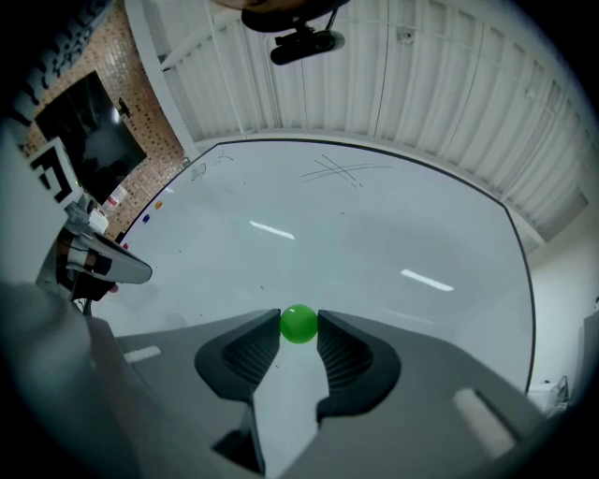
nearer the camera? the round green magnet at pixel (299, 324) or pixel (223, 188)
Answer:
The round green magnet at pixel (299, 324)
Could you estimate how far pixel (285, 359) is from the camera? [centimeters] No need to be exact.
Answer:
13 cm
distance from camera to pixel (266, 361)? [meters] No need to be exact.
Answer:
0.08 m
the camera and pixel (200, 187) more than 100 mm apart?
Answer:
Yep
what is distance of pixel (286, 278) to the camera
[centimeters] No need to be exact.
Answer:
18 cm
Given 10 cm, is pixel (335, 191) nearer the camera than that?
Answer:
Nope
